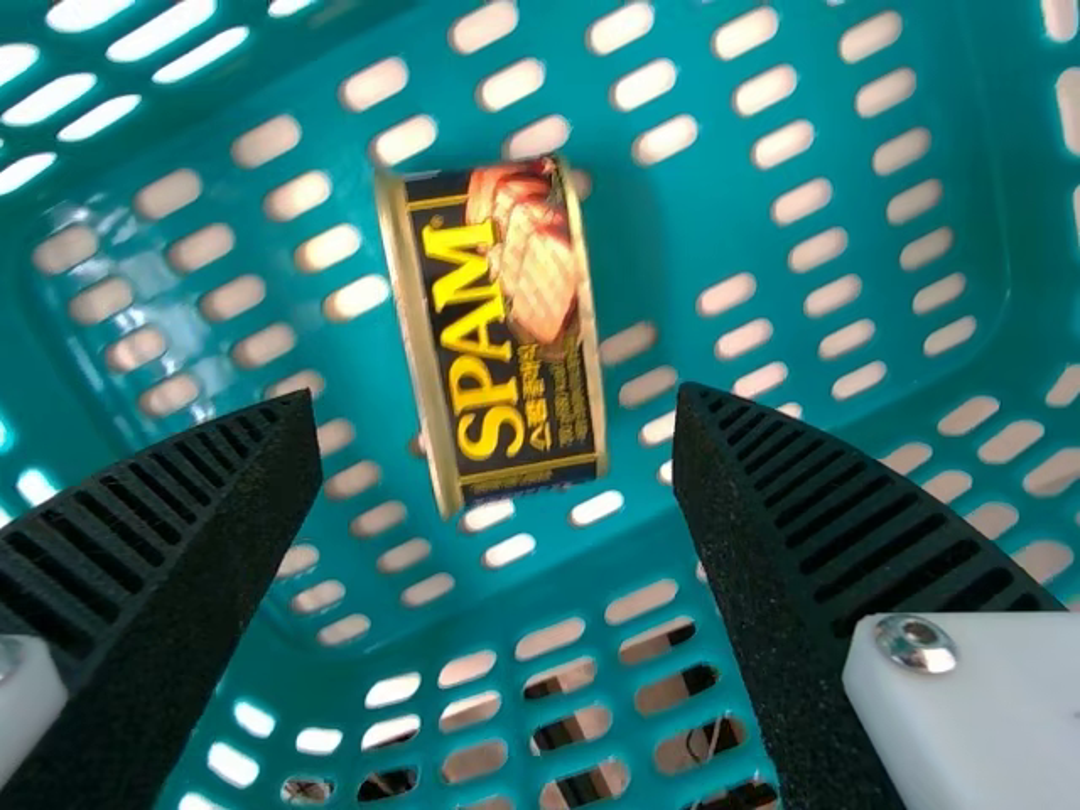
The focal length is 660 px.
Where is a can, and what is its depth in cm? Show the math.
Position in the image: (485, 243)
Endpoints: (471, 169), (533, 490)
Size in the image = √((533 − 471)² + (490 − 169)²) = 327 px
Real size ≈ 8.7 cm
Depth = focal length × real size ÷ size in the image = 660 × 8.7 ÷ 327 = 17.6 cm
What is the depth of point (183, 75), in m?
0.169
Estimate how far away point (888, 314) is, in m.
0.237
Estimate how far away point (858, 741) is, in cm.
6.4
